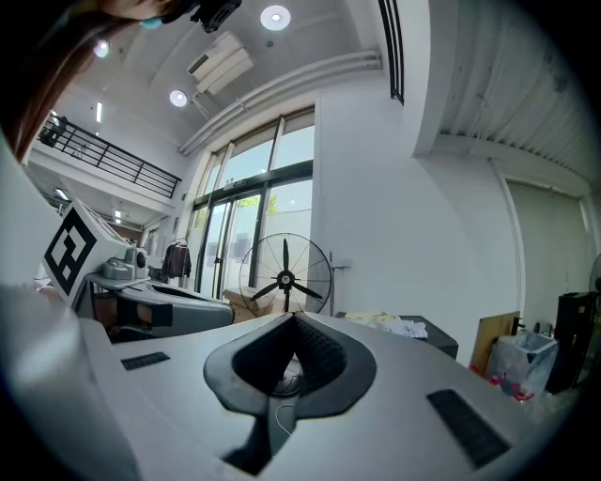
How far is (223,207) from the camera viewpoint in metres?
2.58

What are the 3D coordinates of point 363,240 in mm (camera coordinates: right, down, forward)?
(572, -20, 1191)

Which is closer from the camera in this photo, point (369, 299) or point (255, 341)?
point (255, 341)

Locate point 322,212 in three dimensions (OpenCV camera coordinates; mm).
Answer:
(235, -296, 1397)

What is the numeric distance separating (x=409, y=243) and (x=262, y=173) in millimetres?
2255

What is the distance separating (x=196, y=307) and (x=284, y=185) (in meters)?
2.20

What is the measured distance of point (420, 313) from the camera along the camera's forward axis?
0.87 m

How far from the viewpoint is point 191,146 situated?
3188mm

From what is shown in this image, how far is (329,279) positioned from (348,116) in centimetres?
210.4

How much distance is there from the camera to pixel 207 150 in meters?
3.28

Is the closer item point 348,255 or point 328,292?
point 328,292

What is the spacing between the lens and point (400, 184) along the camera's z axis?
112.7cm

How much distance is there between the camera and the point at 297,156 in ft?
6.74

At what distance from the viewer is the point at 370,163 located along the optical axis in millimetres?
1279

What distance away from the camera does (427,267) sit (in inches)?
36.33

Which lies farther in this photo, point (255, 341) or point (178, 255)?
point (178, 255)

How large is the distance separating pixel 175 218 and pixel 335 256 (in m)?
4.08

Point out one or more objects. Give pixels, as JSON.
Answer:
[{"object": "machine", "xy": [434, 342]}]
